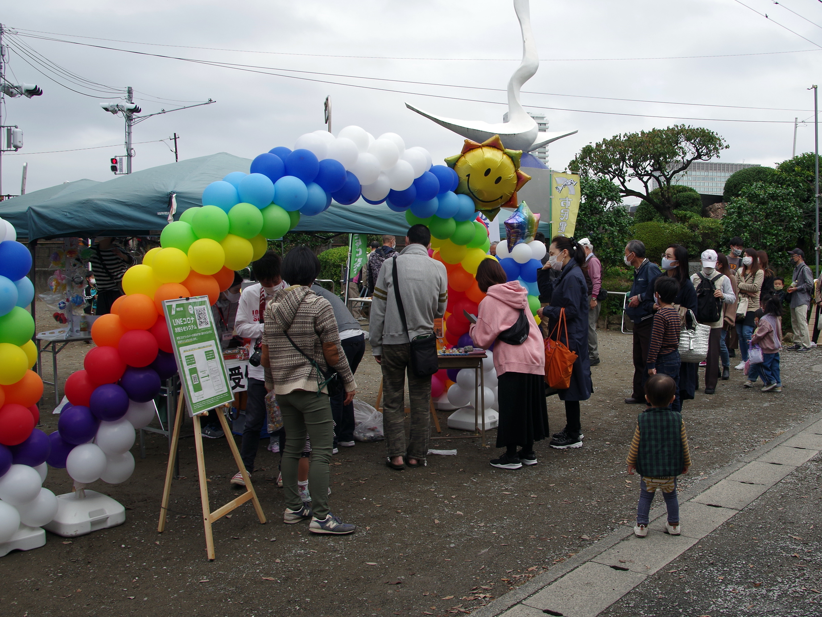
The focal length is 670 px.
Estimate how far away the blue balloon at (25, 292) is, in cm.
412.1
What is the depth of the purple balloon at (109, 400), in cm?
430.1
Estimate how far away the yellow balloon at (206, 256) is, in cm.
463.3
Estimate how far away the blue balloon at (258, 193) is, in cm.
488.3
